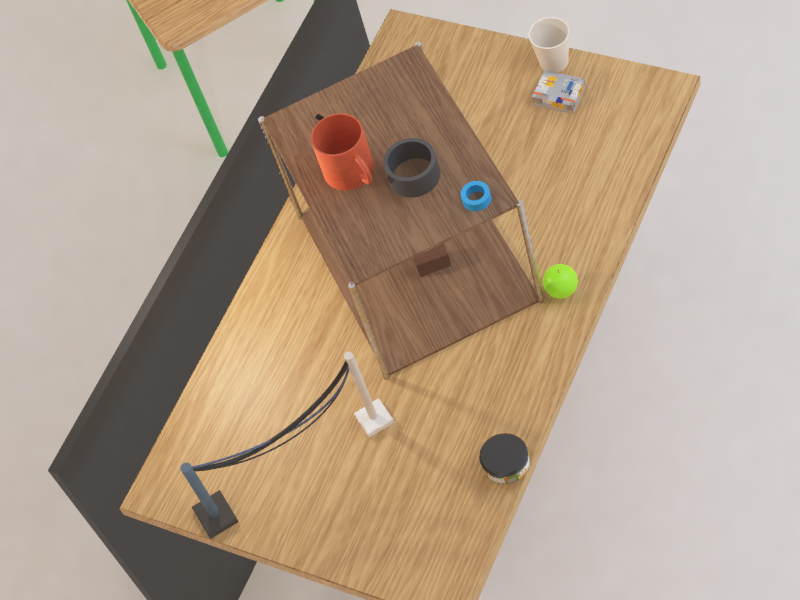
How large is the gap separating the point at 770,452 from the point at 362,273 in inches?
53.71

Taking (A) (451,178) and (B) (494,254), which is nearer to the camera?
(A) (451,178)

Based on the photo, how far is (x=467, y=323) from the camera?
328.2 cm

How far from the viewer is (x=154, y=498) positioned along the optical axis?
126.59 inches

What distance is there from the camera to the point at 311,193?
3.121 m

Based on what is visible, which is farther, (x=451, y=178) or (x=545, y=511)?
(x=545, y=511)

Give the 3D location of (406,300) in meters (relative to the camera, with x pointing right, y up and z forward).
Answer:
(0.012, -0.001, 3.333)

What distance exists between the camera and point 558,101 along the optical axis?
11.452 feet

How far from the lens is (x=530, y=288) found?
3297 mm

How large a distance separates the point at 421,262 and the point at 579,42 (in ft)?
5.137

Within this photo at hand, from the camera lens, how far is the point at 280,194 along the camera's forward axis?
369.1cm

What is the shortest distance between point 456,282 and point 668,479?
924 millimetres

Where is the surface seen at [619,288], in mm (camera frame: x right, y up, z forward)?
(524, 27, 4276)

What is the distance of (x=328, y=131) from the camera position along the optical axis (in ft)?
10.177

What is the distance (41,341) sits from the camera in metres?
4.506

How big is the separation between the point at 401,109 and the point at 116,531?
979 mm

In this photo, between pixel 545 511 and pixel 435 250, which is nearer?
pixel 435 250

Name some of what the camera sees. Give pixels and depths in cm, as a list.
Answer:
- box (558, 92): 350.2 cm
- block (432, 260): 332.3 cm
